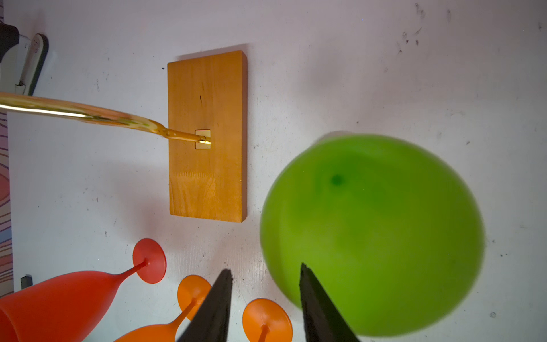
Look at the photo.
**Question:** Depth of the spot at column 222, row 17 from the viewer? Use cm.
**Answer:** 27.5 cm

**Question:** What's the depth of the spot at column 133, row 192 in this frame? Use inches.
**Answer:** 13.5 in

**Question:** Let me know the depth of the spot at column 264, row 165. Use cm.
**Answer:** 26.5 cm

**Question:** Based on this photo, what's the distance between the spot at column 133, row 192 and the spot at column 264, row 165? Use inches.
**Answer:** 9.8 in

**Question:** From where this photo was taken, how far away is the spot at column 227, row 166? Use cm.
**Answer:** 26.1 cm

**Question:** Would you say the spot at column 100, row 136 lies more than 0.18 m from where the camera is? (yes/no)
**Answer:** Yes

